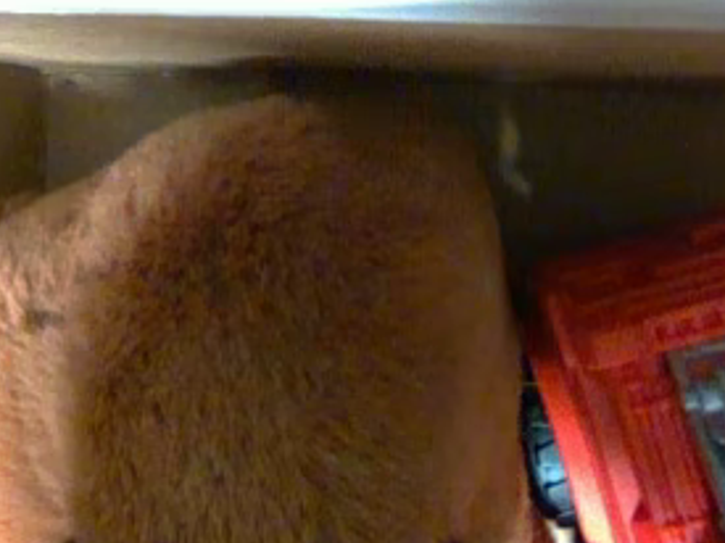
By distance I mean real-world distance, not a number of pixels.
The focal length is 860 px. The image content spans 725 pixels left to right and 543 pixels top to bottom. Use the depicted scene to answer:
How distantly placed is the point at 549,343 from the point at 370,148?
34mm

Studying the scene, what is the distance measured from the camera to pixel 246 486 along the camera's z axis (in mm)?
72

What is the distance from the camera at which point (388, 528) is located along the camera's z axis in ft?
0.24

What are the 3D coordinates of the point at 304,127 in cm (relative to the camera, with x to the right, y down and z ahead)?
(-0.6, -1.5, 8.8)

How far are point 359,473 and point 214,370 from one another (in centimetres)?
1.5

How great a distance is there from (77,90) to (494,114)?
0.07 metres

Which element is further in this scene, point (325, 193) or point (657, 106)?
point (657, 106)

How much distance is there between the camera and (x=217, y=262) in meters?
0.08

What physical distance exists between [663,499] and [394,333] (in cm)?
3.9

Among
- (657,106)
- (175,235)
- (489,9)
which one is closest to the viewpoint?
(489,9)

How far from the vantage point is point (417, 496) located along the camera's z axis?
0.251 ft

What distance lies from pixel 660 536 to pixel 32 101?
11.5cm

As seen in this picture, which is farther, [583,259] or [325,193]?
[583,259]

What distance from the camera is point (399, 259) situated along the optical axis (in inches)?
3.39

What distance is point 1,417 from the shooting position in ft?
0.28

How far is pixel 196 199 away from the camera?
81 millimetres

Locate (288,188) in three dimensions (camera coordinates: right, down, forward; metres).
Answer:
(-0.007, -0.008, 0.083)

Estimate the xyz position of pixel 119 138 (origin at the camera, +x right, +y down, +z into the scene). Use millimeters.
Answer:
(-43, -24, 148)

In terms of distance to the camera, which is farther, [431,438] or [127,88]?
[127,88]

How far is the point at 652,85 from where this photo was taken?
0.456 ft

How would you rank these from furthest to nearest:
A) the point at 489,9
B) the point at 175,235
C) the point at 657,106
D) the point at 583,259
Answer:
the point at 657,106 → the point at 583,259 → the point at 175,235 → the point at 489,9

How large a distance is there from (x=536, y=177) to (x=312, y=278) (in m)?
0.08

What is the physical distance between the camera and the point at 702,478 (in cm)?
9.8
